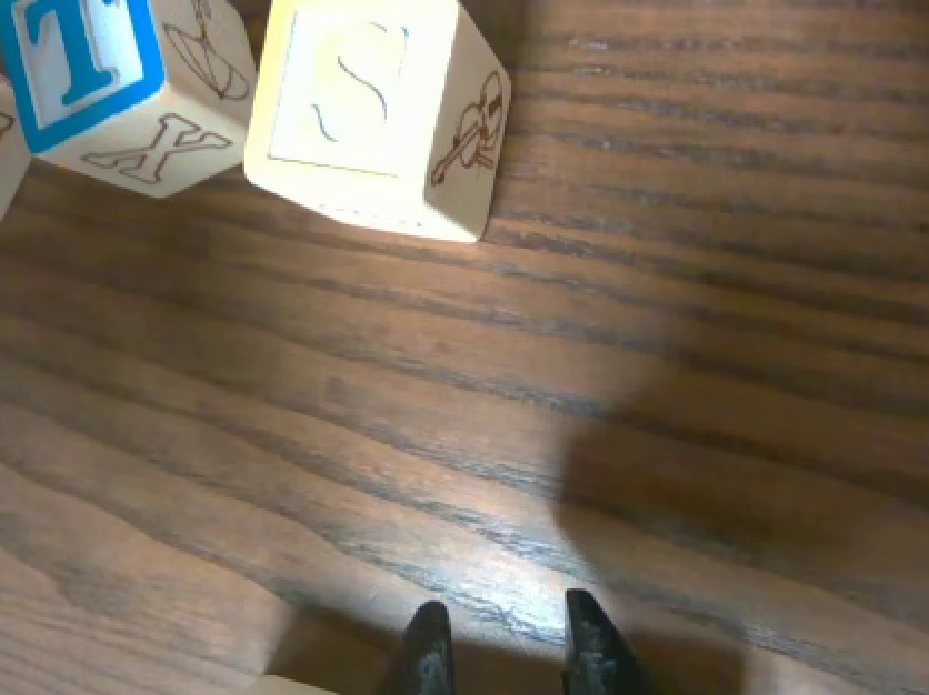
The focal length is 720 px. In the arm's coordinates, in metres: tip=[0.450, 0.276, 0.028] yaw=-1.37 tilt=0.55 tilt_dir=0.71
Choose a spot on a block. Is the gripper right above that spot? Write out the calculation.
Block: at (383, 87)
Where the gripper would land: (540, 603)
Offset right in the picture ≈ -0.015 m
Offset up in the picture ≈ 0.078 m
Picture right, in the arm's axes = (cos(yaw), sin(yaw)) = (cos(-1.37), sin(-1.37)) = (0.199, -0.980)
Picture up, in the arm's axes = (-sin(yaw), cos(yaw)) = (0.980, 0.199)
Move = offset right · picture right + offset up · picture up = -0.015 · (0.199, -0.980) + 0.078 · (0.980, 0.199) = (0.073, 0.030) m
Target = tip + move = (0.450, 0.276) + (0.073, 0.030) = (0.523, 0.306) m
Length of the move = √(0.073² + 0.030²) = 0.079 m
Lined up (within 0.02 m)? 0.079 ≥ 0.02, so no
